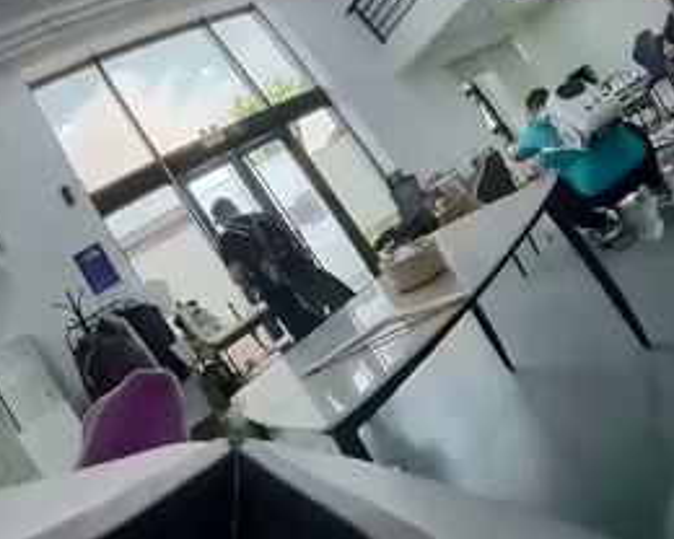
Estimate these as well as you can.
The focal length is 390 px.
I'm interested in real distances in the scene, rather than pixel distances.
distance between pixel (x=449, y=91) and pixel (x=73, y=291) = 6.22 meters
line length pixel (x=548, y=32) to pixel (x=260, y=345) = 7.27 meters
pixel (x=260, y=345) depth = 3.28 meters
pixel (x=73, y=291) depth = 3.10 meters
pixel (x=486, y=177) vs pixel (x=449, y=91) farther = Pixel (x=449, y=91)
